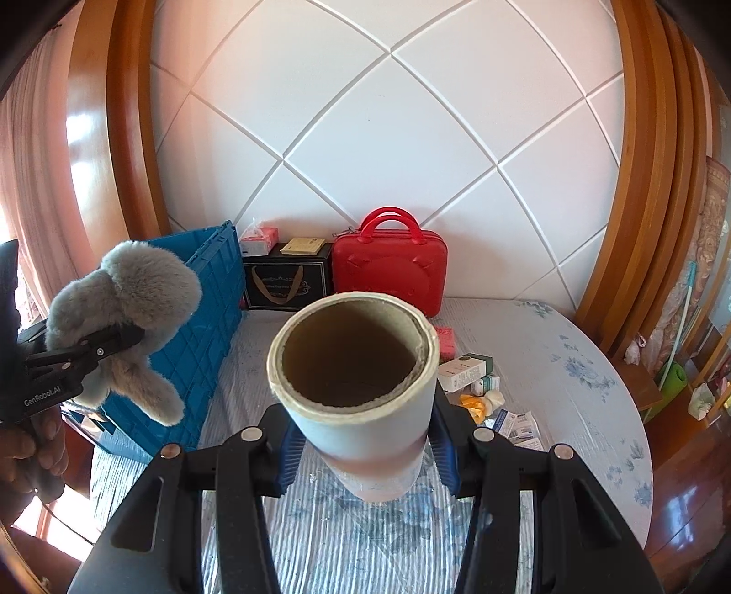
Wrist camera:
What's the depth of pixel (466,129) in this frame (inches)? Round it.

24

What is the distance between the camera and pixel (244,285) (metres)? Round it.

0.74

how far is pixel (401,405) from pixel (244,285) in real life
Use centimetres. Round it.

76

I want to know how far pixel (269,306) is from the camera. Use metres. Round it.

0.83

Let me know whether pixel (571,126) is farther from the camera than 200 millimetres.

Yes

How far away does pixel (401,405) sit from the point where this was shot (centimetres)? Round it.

6

